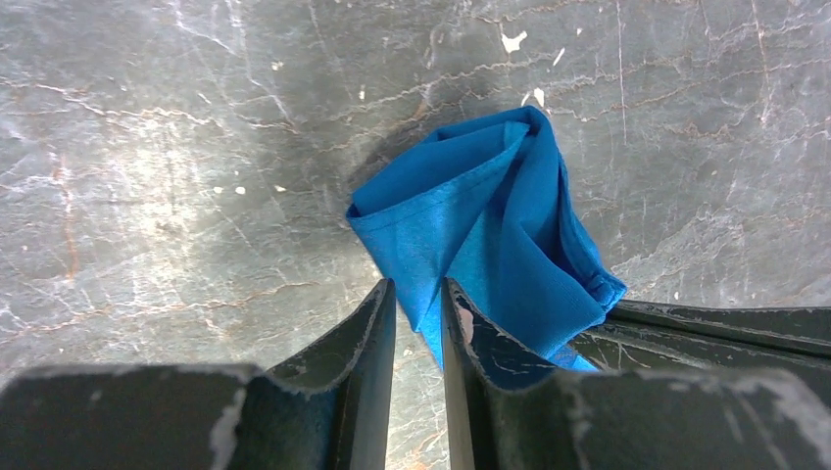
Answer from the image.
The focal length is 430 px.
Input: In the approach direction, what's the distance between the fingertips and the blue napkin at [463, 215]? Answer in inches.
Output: 0.7 in.
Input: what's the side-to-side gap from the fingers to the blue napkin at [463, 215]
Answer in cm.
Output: Right by 1.6 cm.
